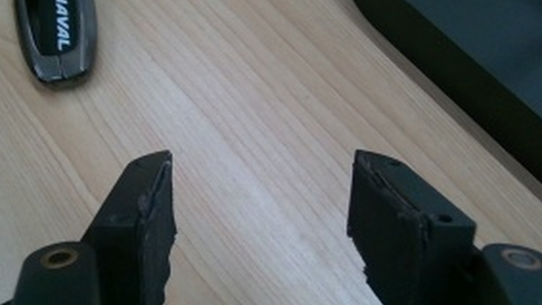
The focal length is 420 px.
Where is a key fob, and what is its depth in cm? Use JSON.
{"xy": [54, 2], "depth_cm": 22.6}
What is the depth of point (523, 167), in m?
0.20
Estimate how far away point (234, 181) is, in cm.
20.0
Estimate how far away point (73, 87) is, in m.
0.22
